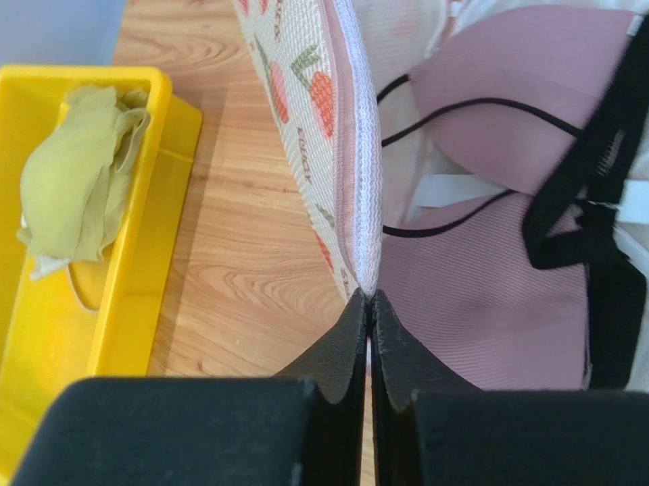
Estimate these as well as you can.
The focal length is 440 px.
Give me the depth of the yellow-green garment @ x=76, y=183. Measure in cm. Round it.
36 cm
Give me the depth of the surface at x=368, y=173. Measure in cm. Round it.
13 cm
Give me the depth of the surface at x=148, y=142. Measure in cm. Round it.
36 cm
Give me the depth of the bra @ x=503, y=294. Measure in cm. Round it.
26 cm
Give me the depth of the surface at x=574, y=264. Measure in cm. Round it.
24 cm
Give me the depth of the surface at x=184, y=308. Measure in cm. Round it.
41 cm
